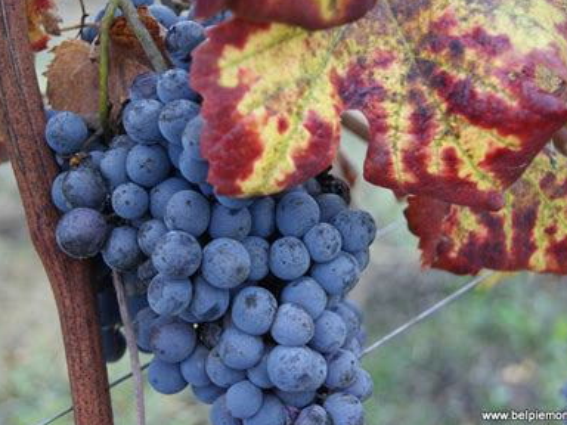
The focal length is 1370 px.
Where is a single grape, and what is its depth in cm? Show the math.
Location: (296, 368)
Edges: (267, 362), (325, 374)
Size in the image = √((325 − 267)² + (374 − 362)²) = 59 px
Actual size ≈ 1.9 cm
Distance from the camera = focal length × actual size ÷ size in the image = 1370 × 1.9 ÷ 59 = 44.1 cm
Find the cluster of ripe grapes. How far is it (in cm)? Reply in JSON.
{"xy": [219, 263], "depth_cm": 42.7}
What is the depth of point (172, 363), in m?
0.467
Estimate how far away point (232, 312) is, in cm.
44.3
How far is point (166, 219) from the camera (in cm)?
42.9
